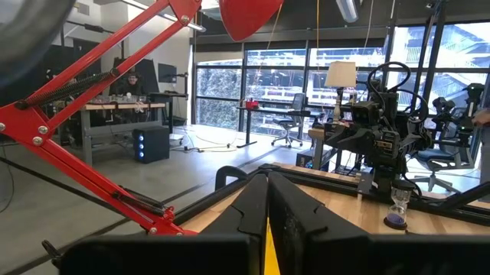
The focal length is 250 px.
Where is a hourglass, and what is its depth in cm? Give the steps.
Pixel: (402, 188)
Edges: (394, 227), (405, 181)
Apparent span = √((405 - 394)² + (227 - 181)²) = 47 px
Physical span ≈ 10.6 cm
Distance from the camera = focal length × physical span / apparent span = 250 × 10.6 / 47 = 56.4 cm
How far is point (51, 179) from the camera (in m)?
2.868
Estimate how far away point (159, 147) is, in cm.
381.8
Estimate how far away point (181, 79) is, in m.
4.934
